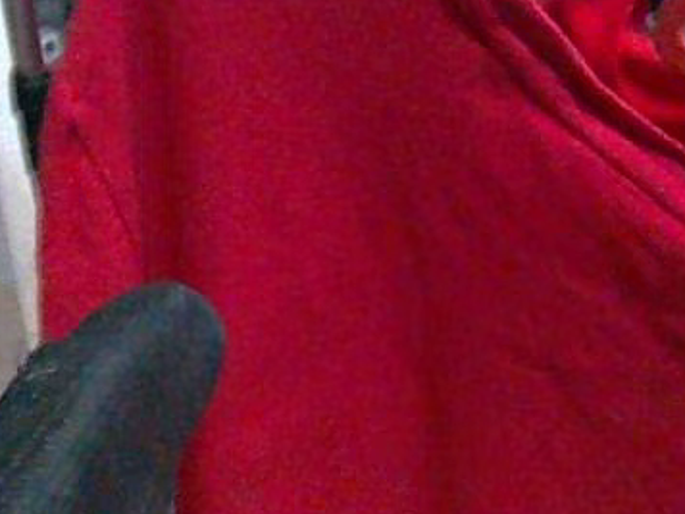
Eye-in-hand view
the surface at 676,255 depth estimate (cm): 20.7
the surface at 133,218 depth estimate (cm): 26.0
the surface at 474,85 depth estimate (cm): 23.4
the surface at 102,166 depth estimate (cm): 26.3
the surface at 129,472 depth estimate (cm): 7.3
the surface at 655,160 depth estimate (cm): 21.6
